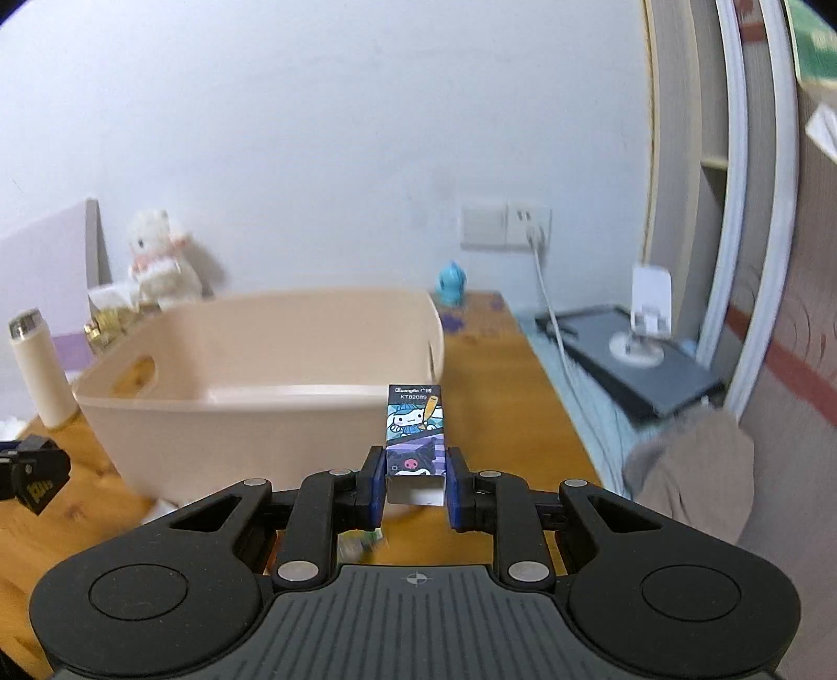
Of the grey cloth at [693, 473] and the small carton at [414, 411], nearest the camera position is the small carton.
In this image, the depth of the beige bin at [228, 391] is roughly 427 millimetres.
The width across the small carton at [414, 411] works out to 21 millimetres.
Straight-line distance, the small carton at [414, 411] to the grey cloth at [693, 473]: 441 millimetres.
